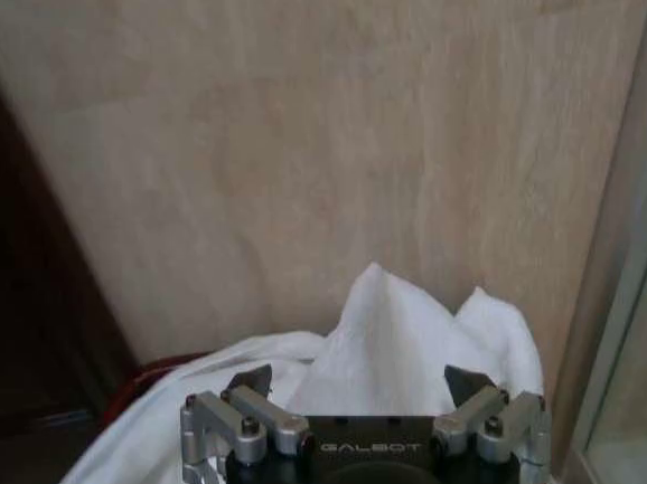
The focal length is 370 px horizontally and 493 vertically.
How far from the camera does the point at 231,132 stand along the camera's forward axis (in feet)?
1.021

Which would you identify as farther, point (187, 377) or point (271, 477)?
point (187, 377)

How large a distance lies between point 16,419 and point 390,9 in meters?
0.751

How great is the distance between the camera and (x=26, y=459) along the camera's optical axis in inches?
25.91

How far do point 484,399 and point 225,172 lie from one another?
256 mm

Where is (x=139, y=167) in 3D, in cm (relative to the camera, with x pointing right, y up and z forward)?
(-16.0, 4.9, 32.4)

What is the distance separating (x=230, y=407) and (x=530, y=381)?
268mm

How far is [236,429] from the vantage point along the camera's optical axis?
0.129 metres

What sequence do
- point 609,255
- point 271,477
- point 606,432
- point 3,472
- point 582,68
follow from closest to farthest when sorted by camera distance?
point 271,477 → point 582,68 → point 609,255 → point 606,432 → point 3,472

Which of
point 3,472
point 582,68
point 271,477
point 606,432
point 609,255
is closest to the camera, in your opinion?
point 271,477

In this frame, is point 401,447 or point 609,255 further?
point 609,255

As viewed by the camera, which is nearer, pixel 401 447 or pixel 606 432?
pixel 401 447

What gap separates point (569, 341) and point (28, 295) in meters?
0.695

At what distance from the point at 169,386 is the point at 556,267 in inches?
15.54

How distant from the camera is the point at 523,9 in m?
0.273

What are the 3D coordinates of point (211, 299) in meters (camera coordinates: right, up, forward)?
(-0.117, -0.045, 0.383)

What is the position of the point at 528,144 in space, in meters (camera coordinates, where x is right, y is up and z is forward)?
(0.184, 0.065, 0.315)

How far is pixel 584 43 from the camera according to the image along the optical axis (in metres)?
0.282

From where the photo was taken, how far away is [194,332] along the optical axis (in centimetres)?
40.1

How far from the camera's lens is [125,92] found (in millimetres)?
298

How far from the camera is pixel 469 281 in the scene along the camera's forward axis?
37.3cm

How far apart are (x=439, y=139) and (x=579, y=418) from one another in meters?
0.328

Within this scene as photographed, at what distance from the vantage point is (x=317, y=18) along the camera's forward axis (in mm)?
276
